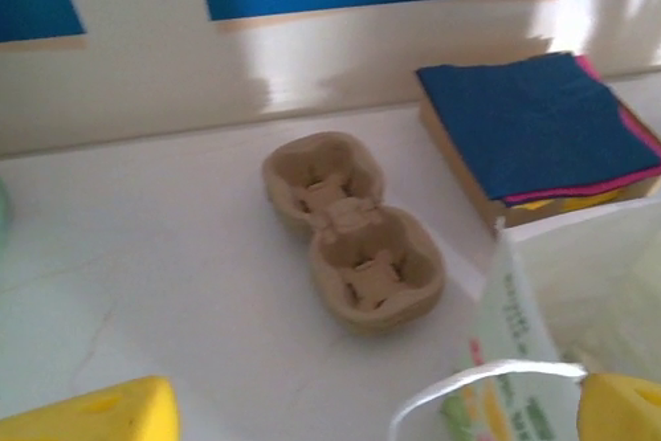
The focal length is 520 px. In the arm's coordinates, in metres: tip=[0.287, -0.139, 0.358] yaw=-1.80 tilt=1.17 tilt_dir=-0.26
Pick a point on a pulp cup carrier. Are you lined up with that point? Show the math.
Pulp cup carrier: at (353, 233)
Where the gripper would land if lowered vertically: below the image
Gap right in the image ≈ -0.004 m
Gap up in the image ≈ 0.253 m
Image right, in the arm's axes = (cos(yaw), sin(yaw)) = (cos(-1.80), sin(-1.80)) = (-0.227, -0.974)
Image up, in the arm's axes = (-sin(yaw), cos(yaw)) = (0.974, -0.227)
Move = gap right × image right + gap up × image up = -0.004 × (-0.227, -0.974) + 0.253 × (0.974, -0.227) = (0.247, -0.054) m
Goal = tip + move = (0.287, -0.139) + (0.247, -0.054) = (0.534, -0.193) m
Length of the move = √(0.247² + (-0.054)²) = 0.253 m
Lined up (within 0.02 m)? 0.253 ≥ 0.02, so no
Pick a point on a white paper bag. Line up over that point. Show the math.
White paper bag: at (660, 290)
Where the gripper would land if lowered vertically: below the image
Gap right in the image ≈ 0.177 m
Gap up in the image ≈ 0.127 m
Image right, in the arm's axes = (cos(yaw), sin(yaw)) = (cos(-1.80), sin(-1.80)) = (-0.227, -0.974)
Image up, in the arm's axes = (-sin(yaw), cos(yaw)) = (0.974, -0.227)
Move = gap right × image right + gap up × image up = 0.177 × (-0.227, -0.974) + 0.127 × (0.974, -0.227) = (0.084, -0.201) m
Goal = tip + move = (0.287, -0.139) + (0.084, -0.201) = (0.371, -0.340) m
Length of the move = √(0.084² + (-0.201)²) = 0.218 m
Lined up already (within 0.02 m)? 0.218 ≥ 0.02, so no
